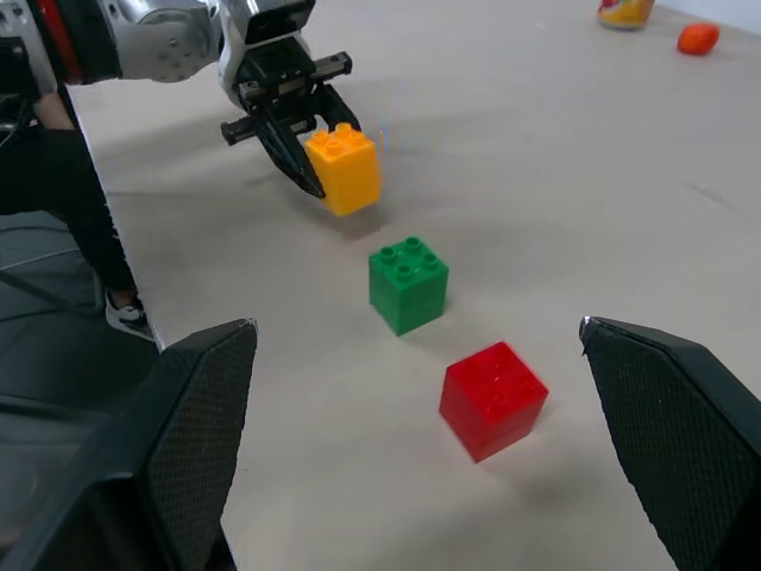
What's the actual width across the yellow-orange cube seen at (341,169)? roughly 4 cm
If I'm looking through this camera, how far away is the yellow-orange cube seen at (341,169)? roughly 26 cm
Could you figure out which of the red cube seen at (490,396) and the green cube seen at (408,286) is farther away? the green cube
